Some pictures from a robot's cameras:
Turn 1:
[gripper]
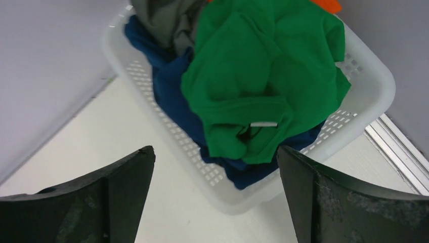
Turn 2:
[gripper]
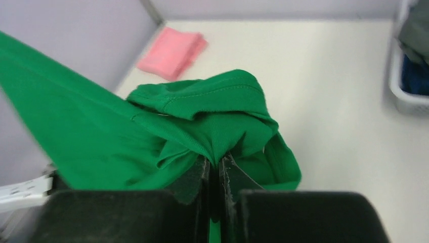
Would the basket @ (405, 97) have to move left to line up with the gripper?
yes

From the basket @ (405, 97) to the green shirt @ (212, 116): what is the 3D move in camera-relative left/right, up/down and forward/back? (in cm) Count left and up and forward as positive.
[+34.8, -4.5, -25.4]

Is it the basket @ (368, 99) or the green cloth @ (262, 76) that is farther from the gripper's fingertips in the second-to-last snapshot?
basket

